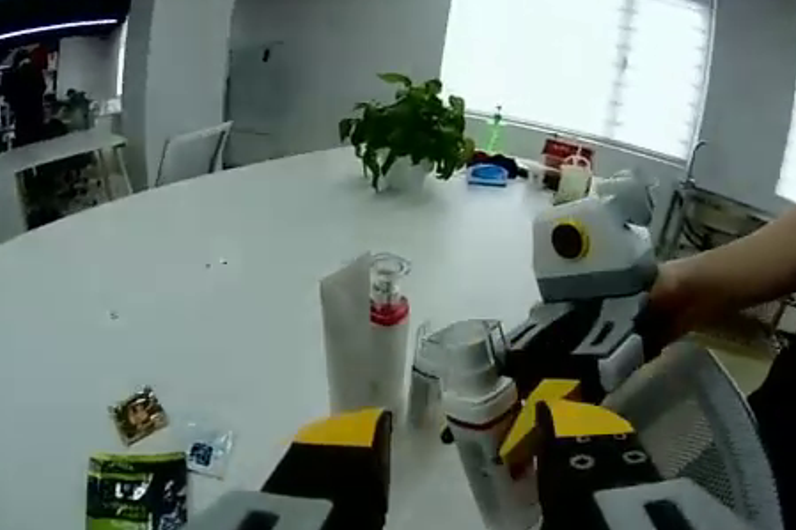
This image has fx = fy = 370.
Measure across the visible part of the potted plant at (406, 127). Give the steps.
Physical size ~ 35.6 cm
Opposite edges: (348, 141), (464, 115)
Apparent size = sqrt((464 - 348)**2 + (141 - 115)**2) = 119 px
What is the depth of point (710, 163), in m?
1.88
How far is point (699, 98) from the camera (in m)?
1.86
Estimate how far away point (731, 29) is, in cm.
156.6
